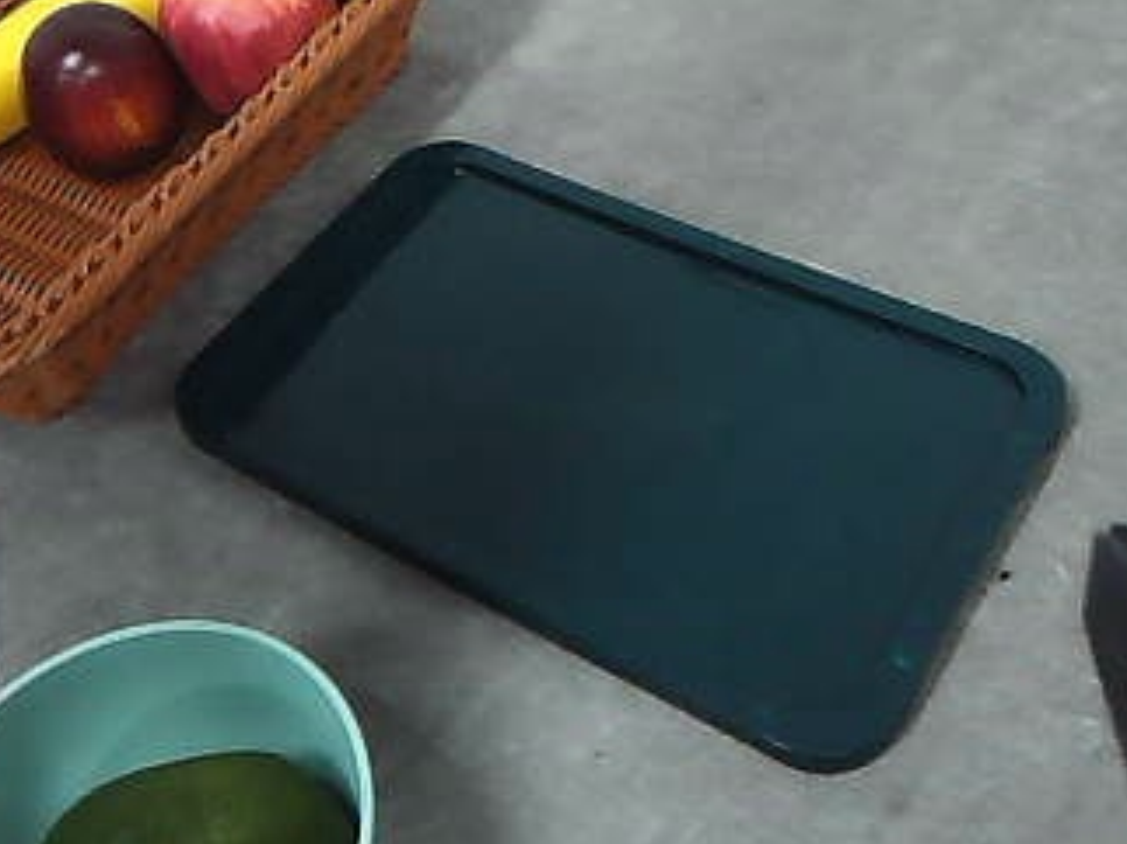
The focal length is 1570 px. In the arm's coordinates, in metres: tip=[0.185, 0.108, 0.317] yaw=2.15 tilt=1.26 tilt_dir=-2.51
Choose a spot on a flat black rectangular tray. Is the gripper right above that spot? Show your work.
Flat black rectangular tray: pixel (621, 432)
Spot straight below the gripper: below the image
Gap right in the image ≈ -0.019 m
Gap up in the image ≈ 0.269 m
Image right, in the arm's axes = (cos(yaw), sin(yaw)) = (cos(2.15), sin(2.15)) = (-0.547, 0.837)
Image up, in the arm's axes = (-sin(yaw), cos(yaw)) = (-0.837, -0.547)
Move = gap right × image right + gap up × image up = -0.019 × (-0.547, 0.837) + 0.269 × (-0.837, -0.547) = (-0.215, -0.163) m
Goal = tip + move = (0.185, 0.108) + (-0.215, -0.163) = (-0.030, -0.055) m
Distance to move = √((-0.215)² + (-0.163)²) = 0.270 m
Lined up (within 0.02 m)? 0.270 ≥ 0.02, so no
